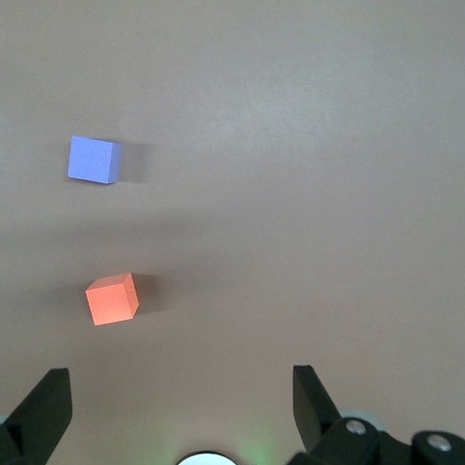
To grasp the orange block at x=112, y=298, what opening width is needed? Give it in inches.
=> 3.1in
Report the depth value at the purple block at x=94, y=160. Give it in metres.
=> 0.554m
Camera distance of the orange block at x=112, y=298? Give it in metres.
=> 0.596m
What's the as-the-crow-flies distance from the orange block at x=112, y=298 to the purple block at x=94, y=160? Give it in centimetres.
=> 21.5cm
